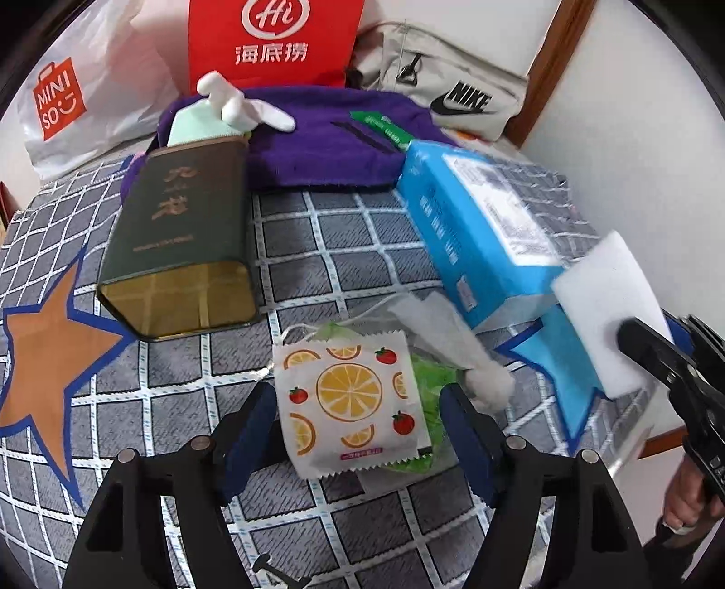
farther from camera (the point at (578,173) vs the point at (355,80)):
point at (578,173)
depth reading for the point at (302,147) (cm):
24.5
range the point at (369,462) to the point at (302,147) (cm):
27.8
